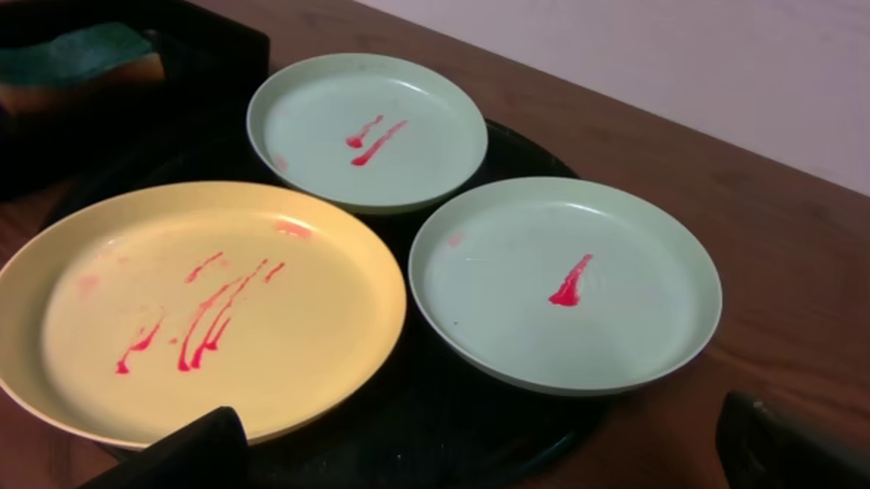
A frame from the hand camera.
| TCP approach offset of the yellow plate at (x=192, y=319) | 14.3 centimeters. |
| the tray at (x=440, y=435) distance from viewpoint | 23.8 centimeters. |
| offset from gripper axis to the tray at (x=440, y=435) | Left 1.4 centimeters / down 10.5 centimeters. |
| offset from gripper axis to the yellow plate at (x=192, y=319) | Left 14.5 centimeters / down 6.0 centimeters. |
